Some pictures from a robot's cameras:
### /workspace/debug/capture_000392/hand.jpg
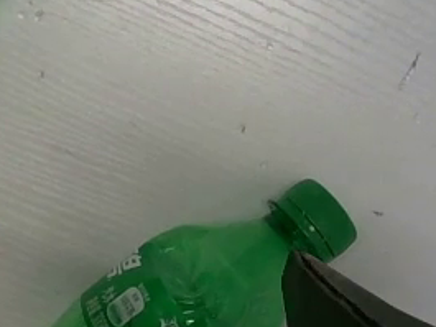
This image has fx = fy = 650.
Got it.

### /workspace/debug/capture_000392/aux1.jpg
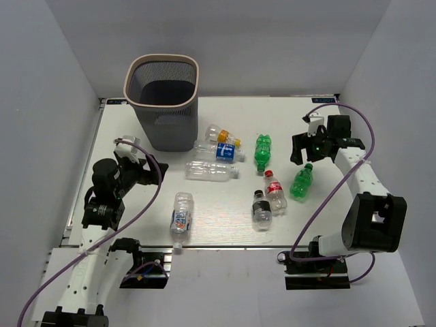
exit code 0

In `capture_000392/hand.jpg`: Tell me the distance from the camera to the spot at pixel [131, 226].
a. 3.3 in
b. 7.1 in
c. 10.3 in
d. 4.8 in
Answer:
c
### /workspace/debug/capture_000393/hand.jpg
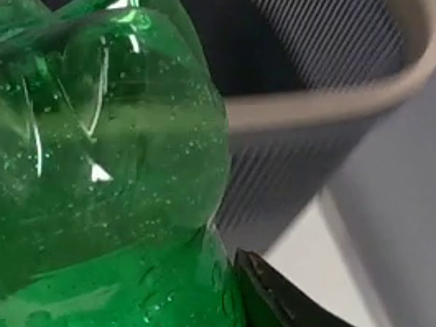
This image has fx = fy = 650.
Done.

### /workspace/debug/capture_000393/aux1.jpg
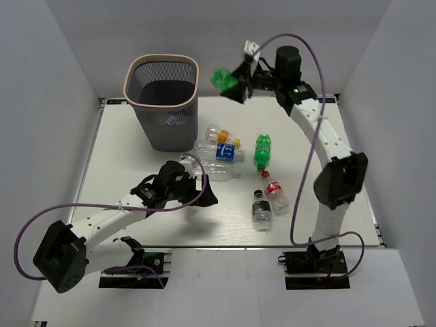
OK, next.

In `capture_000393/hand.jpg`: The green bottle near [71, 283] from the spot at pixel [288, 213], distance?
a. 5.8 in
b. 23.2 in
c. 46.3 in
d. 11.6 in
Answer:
d
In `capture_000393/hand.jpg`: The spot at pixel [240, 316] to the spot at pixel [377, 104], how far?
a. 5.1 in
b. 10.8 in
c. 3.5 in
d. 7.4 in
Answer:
d
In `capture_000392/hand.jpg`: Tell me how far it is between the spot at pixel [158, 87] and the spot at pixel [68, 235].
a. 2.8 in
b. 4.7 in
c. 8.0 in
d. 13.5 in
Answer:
a
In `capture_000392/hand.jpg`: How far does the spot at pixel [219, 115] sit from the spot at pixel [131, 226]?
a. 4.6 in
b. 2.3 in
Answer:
b
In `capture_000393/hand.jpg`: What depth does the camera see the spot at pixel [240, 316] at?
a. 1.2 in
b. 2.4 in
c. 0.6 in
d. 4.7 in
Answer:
d
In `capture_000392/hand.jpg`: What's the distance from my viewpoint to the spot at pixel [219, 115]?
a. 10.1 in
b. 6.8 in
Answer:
a
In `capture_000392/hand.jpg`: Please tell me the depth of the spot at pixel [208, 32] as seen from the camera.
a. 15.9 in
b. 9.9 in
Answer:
b
